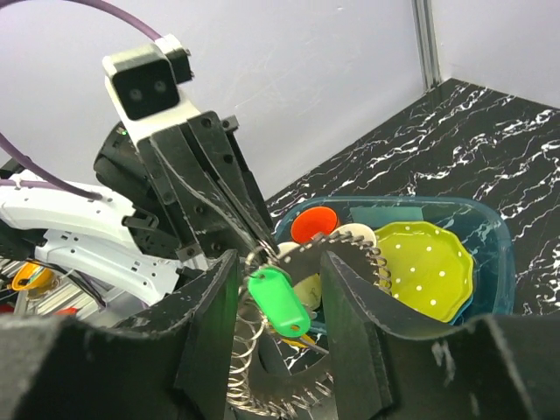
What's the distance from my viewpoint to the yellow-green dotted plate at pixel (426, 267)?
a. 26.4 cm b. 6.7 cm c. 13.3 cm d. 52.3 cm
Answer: d
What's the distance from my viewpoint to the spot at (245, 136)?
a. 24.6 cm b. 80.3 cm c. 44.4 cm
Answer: b
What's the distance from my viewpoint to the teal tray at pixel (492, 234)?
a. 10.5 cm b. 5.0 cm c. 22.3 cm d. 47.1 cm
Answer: d
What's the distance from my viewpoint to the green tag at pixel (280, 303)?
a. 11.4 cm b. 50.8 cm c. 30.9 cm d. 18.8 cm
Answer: d
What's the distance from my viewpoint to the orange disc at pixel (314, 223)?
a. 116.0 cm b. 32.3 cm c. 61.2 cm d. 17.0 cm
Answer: c
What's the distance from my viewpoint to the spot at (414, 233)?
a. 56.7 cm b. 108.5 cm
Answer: a
